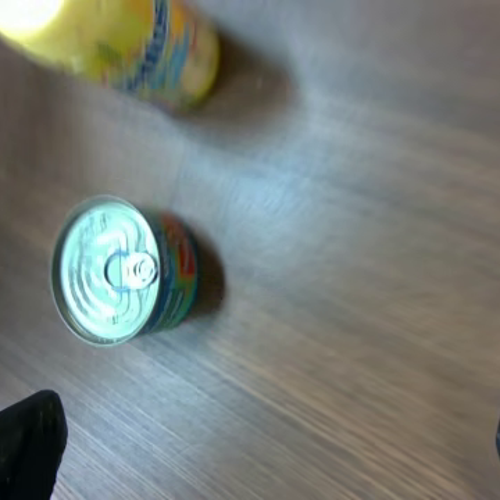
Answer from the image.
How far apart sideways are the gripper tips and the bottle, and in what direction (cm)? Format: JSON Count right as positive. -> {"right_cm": -6.1}
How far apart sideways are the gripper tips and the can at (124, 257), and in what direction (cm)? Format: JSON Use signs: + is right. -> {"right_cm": -7.9}
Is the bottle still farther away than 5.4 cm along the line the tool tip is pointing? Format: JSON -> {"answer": true}
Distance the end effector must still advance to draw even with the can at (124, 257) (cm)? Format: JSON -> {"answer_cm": 12.9}
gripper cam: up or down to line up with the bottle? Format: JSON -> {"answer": "up"}
